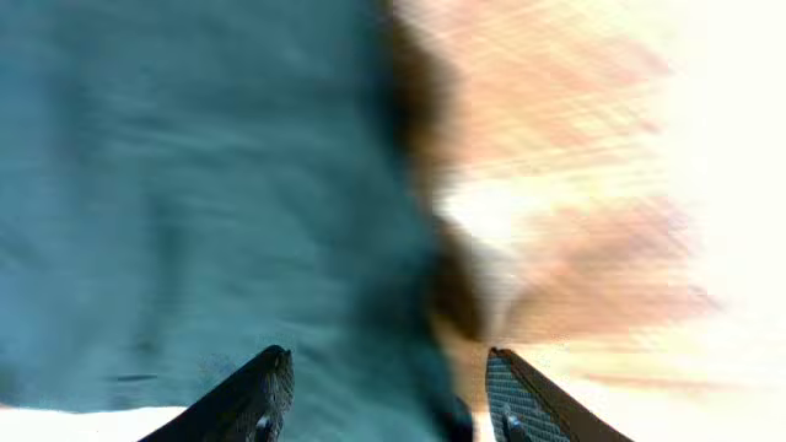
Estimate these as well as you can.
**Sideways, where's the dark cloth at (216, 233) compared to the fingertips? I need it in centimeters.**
6.1 left

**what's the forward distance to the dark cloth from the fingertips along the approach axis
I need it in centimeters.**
5.2

